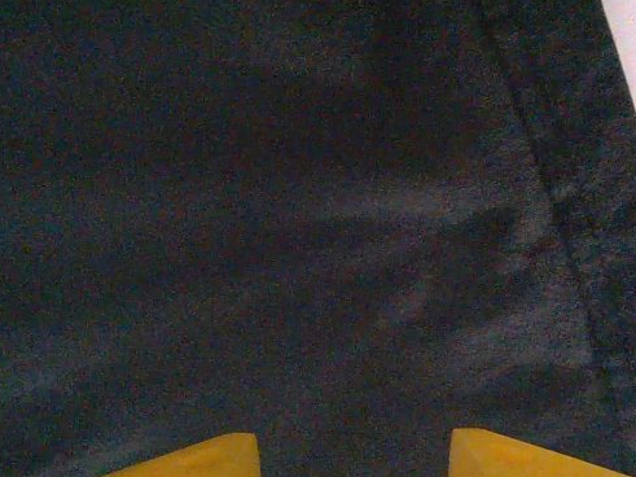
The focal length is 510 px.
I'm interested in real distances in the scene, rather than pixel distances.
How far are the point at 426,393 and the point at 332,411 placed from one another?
0.095ft

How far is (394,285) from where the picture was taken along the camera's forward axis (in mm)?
138

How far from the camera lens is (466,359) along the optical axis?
13.6cm

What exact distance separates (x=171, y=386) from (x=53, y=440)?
56 millimetres

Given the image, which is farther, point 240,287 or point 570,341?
point 240,287

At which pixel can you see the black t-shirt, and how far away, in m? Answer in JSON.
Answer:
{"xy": [293, 186], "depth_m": 0.140}

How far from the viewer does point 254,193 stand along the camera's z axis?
143 millimetres

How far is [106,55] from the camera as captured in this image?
0.483ft

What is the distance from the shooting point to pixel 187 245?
15.2 cm

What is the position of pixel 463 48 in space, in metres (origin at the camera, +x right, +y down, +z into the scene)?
(0.035, -0.045, 0.122)

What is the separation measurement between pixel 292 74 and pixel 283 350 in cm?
7.7

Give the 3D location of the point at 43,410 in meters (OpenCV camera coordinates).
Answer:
(-0.096, 0.060, 0.179)

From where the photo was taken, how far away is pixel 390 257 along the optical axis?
0.448 feet

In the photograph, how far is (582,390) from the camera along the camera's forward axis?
130 mm

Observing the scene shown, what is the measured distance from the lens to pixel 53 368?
17.4cm

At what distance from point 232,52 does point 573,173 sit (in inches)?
3.59
